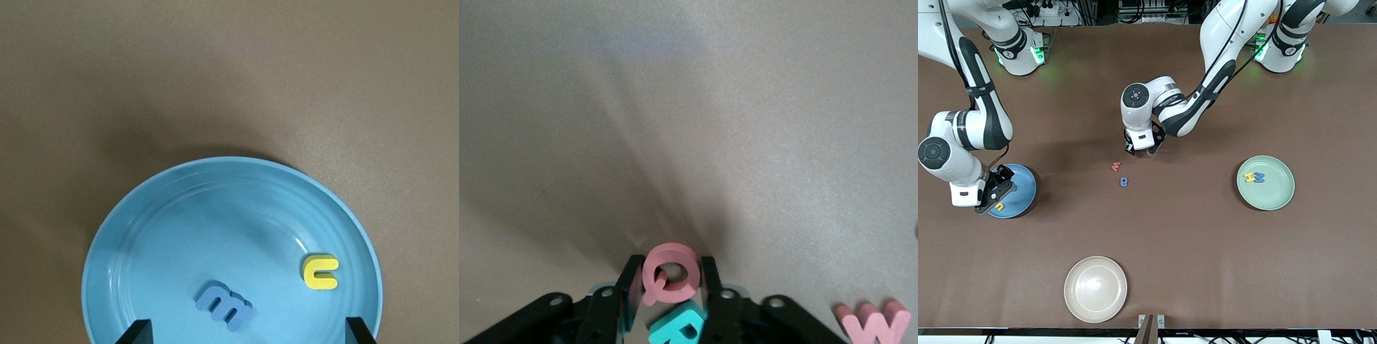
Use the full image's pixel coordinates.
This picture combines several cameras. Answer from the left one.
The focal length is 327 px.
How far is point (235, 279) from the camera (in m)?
0.232
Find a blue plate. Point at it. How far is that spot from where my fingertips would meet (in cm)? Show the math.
Where the fingertips would meet: pixel (249, 322), depth: about 16.4 cm
Blue plate: pixel (252, 220), depth: about 22.4 cm
Ahead = object depth - fingertip depth = 22.4 - 16.4 = 6.0 cm
Right of the fingertips: about -0.2 cm
Down from the fingertips: about -4.8 cm
Total distance = sqrt(ahead^2 + right^2 + down^2) = sqrt(6.0^2 + (-0.2)^2 + (-4.8)^2) = 7.7 cm
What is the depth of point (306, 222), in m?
0.223
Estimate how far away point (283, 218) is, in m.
0.223
